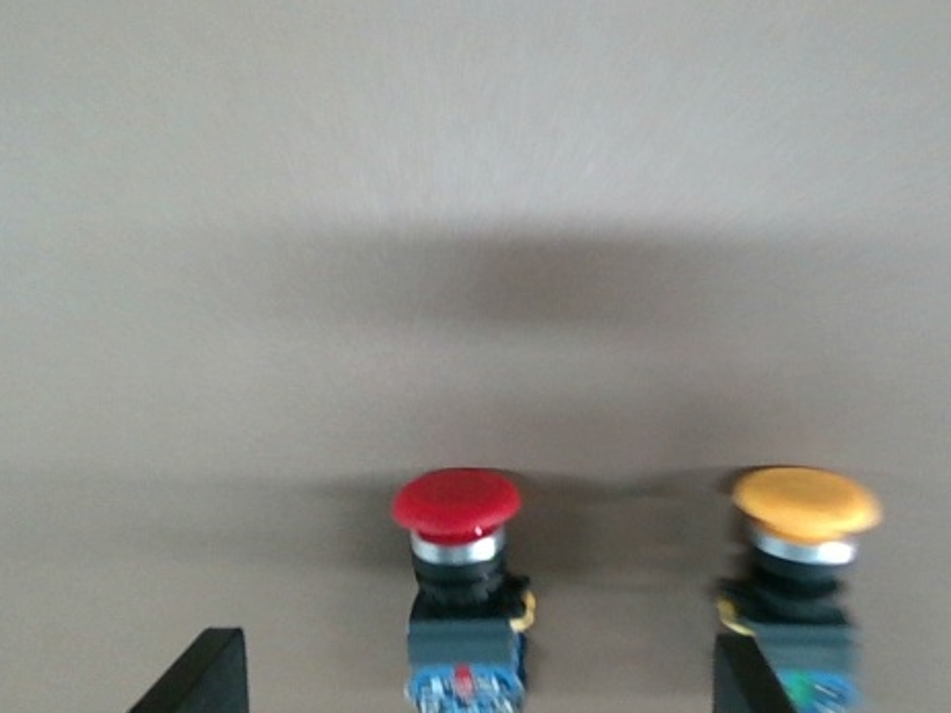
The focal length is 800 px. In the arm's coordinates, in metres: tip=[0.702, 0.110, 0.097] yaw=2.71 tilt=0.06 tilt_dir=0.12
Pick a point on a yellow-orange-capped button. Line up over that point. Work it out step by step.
Yellow-orange-capped button: pixel (807, 507)
Going straight down, the gripper lands at: (516, 516)
Offset right in the picture ≈ 0.088 m
Offset up in the picture ≈ 0.004 m
Picture right, in the arm's axes = (cos(yaw), sin(yaw)) = (cos(2.71), sin(2.71)) = (-0.908, 0.418)
Picture up, in the arm's axes = (-sin(yaw), cos(yaw)) = (-0.418, -0.908)
Move = offset right × picture right + offset up × picture up = 0.088 × (-0.908, 0.418) + 0.004 × (-0.418, -0.908) = (-0.082, 0.033) m
Goal = tip + move = (0.702, 0.110) + (-0.082, 0.033) = (0.620, 0.143) m
Length of the move = √((-0.082)² + 0.033²) = 0.088 m
Lined up to begin with (within 0.02 m)? 0.088 ≥ 0.02, so no
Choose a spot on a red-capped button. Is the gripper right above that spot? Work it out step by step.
Red-capped button: pixel (455, 503)
Going straight down, the gripper lands at: (516, 516)
Offset right in the picture ≈ -0.018 m
Offset up in the picture ≈ 0.005 m
Picture right, in the arm's axes = (cos(yaw), sin(yaw)) = (cos(2.71), sin(2.71)) = (-0.908, 0.418)
Picture up, in the arm's axes = (-sin(yaw), cos(yaw)) = (-0.418, -0.908)
Move = offset right × picture right + offset up × picture up = -0.018 × (-0.908, 0.418) + 0.005 × (-0.418, -0.908) = (0.014, -0.012) m
Goal = tip + move = (0.702, 0.110) + (0.014, -0.012) = (0.716, 0.098) m
Length of the move = √(0.014² + (-0.012)²) = 0.018 m
Lined up (within 0.02 m)? 0.018 < 0.02, so yes
